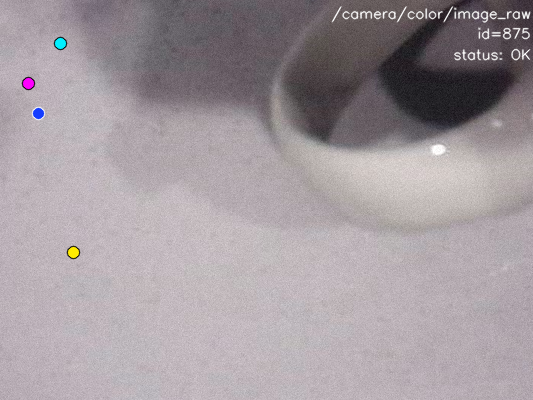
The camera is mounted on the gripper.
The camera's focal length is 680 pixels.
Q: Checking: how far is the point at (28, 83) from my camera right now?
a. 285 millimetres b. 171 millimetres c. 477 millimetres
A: b.
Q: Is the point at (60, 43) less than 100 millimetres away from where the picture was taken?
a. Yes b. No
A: b.
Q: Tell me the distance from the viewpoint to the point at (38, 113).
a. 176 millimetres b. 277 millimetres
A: a.
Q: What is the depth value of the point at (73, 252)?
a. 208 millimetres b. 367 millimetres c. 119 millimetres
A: a.
